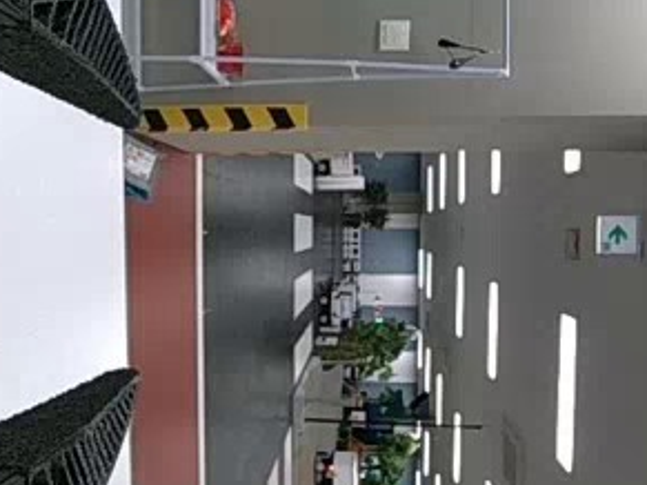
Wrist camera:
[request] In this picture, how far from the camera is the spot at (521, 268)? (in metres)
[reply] ~5.18 m
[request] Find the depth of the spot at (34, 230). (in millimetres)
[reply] ~394 mm
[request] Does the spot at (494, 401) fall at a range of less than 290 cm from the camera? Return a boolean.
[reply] false
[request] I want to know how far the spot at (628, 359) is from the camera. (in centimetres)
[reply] ~299 cm
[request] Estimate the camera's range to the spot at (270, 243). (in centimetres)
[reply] ~529 cm
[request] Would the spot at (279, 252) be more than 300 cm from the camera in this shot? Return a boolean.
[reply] true
